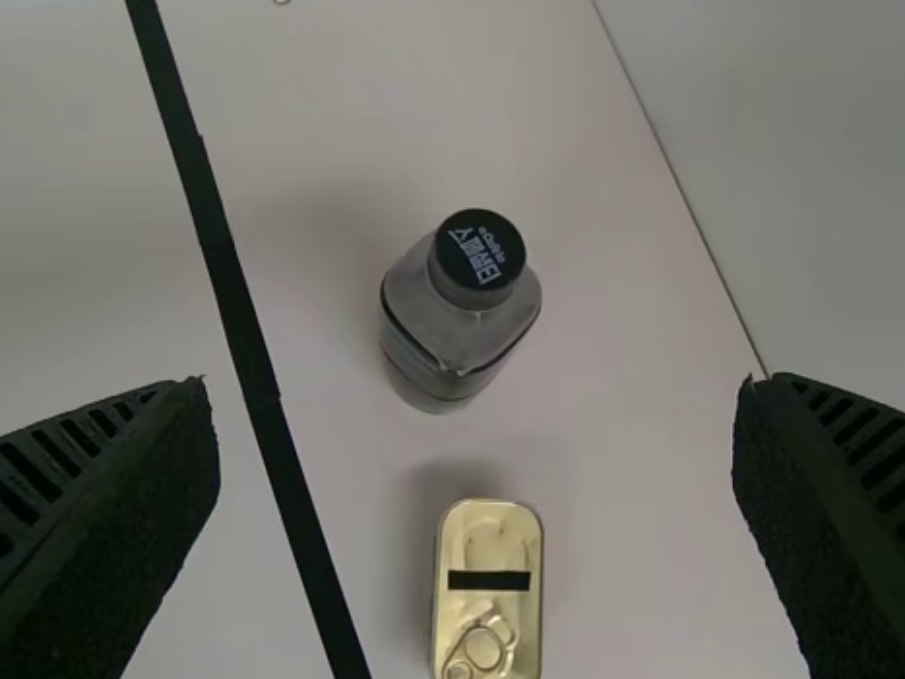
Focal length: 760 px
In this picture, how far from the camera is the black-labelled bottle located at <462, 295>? 12.3 inches
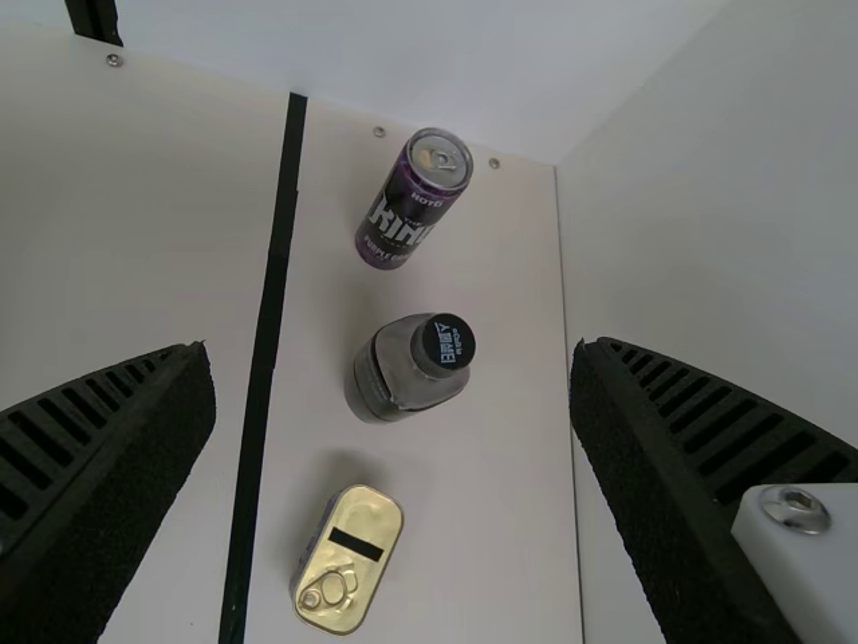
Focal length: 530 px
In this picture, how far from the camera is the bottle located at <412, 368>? 13.7 inches
